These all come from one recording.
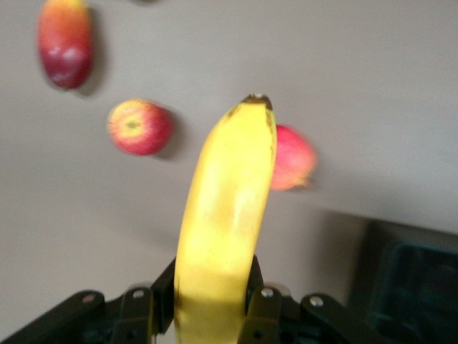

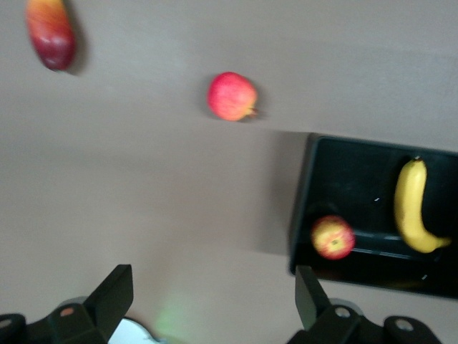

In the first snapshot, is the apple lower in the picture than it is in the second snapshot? No
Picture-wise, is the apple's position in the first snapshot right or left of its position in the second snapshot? Left
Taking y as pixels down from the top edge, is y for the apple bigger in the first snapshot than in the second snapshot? No
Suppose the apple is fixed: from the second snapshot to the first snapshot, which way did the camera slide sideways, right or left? Right
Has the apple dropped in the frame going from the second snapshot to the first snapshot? No
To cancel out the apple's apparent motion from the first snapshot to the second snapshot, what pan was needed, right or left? Right
